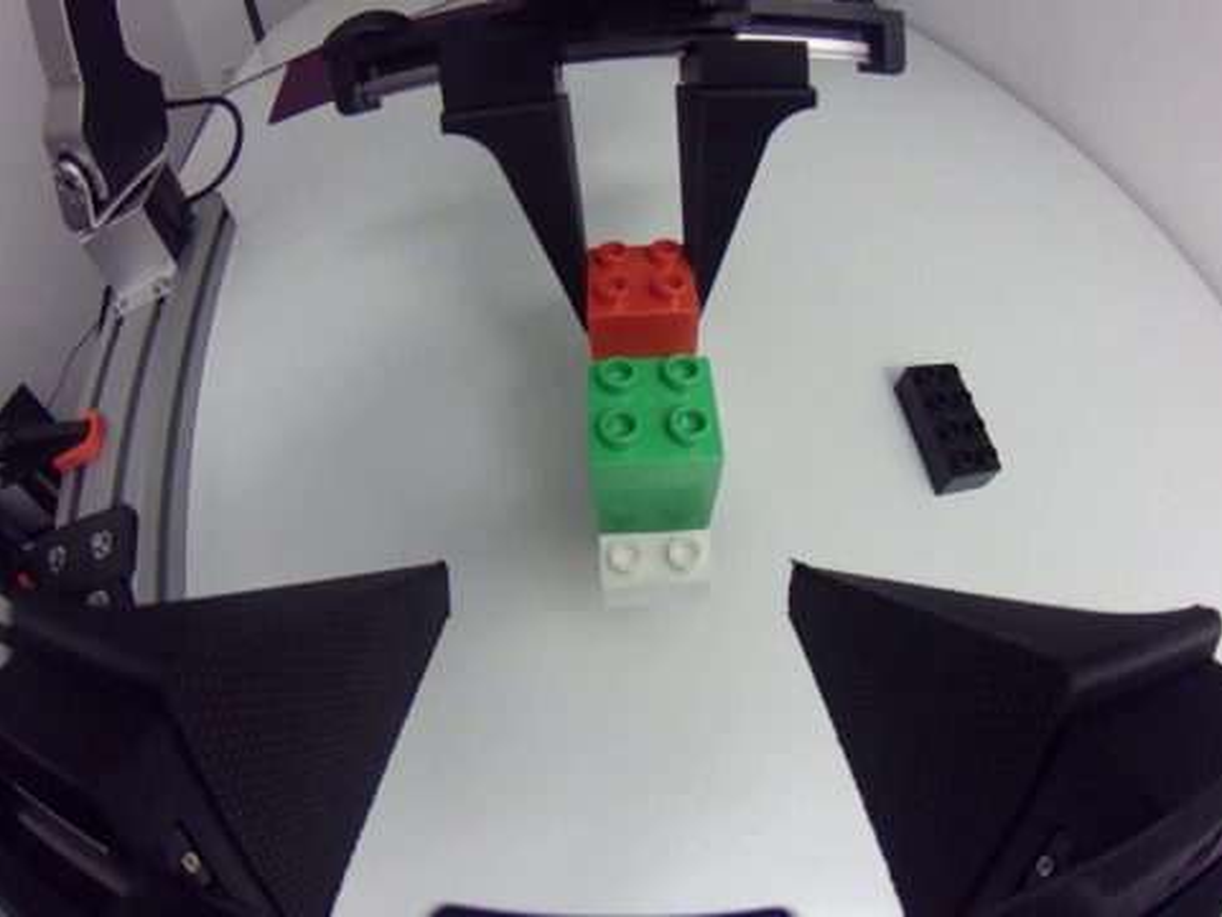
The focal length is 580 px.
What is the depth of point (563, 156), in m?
0.137
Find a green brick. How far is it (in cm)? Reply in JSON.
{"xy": [653, 403], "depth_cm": 14.1}
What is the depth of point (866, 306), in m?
0.309
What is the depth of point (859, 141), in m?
0.417
